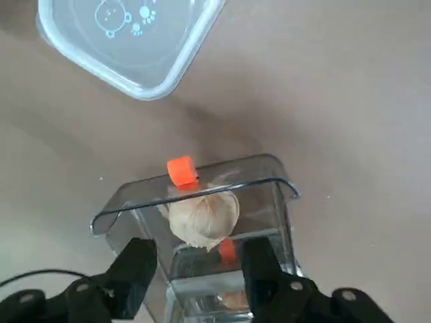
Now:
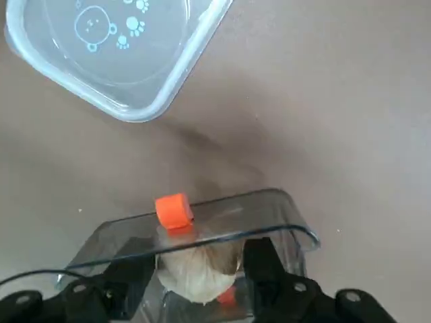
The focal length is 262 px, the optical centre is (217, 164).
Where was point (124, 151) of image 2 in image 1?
[138, 125]
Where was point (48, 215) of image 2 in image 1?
[73, 183]
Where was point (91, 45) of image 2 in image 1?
[109, 32]
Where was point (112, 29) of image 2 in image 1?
[127, 17]
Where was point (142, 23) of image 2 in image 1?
[153, 12]
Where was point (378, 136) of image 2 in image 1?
[362, 110]
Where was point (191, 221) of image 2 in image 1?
[197, 178]
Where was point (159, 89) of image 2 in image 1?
[168, 70]
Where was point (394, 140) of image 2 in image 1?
[376, 114]
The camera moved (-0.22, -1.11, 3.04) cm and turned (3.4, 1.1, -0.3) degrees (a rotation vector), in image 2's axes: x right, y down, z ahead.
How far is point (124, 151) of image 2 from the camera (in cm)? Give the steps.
Match in image 1: (138, 125)
Lens distortion: small
Corrected for the turn = (138, 125) rotated by (-3.4, -1.1, 0.3) degrees = (133, 140)
Disparity in y = 140 - 151 = -11 px
Pixels from centre = 140 - 164 = -24 px
Depth = (focal length · move down - pixels from centre · move ahead) / disparity = (262 · (-1.11) - (-24) · 3.04) / (-11) = (-290.82 - (-72.96)) / (-11) = -217.86 / (-11) = 19.8 cm
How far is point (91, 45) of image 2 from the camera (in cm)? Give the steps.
Match in image 1: (109, 32)
Lens distortion: small
Corrected for the turn = (109, 32) rotated by (-3.4, -1.1, 0.3) degrees = (107, 49)
Disparity in x = 107 - 91 = 16 px
Pixels from centre = 107 - 217 = -110 px
Depth = (focal length · move right - pixels from centre · move ahead) / disparity = (262 · (-0.22) - (-110) · 3.04) / 16 = (-57.64 - (-334.4)) / 16 = 276.76 / 16 = 17.3 cm
